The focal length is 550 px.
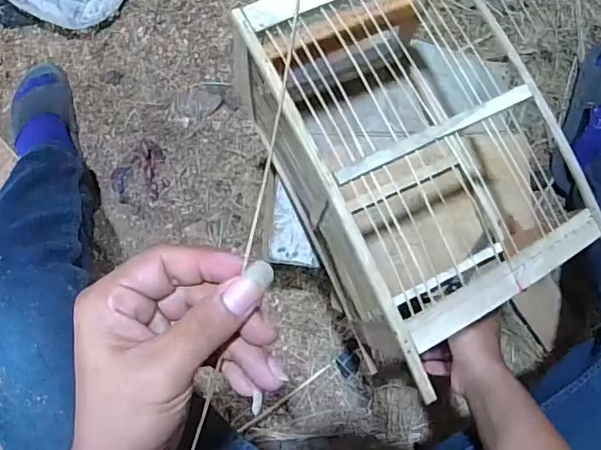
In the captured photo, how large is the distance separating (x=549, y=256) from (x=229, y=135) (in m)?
0.580

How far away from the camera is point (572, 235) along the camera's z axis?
1.402 feet

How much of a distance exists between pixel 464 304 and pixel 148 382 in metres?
0.266

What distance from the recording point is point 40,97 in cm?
84.7

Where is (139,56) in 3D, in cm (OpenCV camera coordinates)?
(-27.1, -29.9, 89.6)

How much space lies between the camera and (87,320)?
9.61 inches

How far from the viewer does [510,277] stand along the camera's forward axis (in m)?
0.418

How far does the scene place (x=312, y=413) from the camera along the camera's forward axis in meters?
0.806

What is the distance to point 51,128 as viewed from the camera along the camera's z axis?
2.751 ft

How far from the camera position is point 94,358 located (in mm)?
240

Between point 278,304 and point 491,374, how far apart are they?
420 mm

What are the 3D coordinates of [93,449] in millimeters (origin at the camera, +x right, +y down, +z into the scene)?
(-99, 110, 238)

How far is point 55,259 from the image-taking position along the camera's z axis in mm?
467

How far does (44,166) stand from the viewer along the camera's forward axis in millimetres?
678

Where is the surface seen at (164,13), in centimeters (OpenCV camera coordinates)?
(-22.5, -37.6, 89.2)
